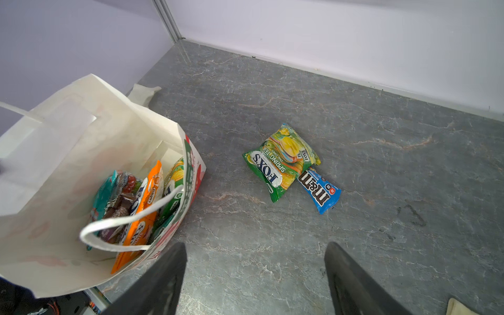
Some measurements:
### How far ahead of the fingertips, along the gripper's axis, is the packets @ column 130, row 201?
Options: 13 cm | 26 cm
13 cm

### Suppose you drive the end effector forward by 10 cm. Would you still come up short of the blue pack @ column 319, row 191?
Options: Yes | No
Yes

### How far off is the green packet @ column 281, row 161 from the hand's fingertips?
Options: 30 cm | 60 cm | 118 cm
30 cm

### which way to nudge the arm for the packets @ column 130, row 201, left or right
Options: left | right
left

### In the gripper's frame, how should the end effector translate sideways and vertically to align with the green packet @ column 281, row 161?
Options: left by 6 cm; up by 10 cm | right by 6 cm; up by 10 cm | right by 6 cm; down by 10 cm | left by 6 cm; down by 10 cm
right by 6 cm; down by 10 cm

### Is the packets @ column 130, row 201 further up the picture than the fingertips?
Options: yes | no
yes

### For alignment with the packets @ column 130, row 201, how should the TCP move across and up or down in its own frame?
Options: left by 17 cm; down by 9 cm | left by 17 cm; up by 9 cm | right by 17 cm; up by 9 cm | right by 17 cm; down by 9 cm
left by 17 cm; down by 9 cm

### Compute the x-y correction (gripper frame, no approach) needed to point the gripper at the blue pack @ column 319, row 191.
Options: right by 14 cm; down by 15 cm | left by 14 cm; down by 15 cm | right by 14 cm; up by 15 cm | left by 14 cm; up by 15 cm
right by 14 cm; down by 15 cm

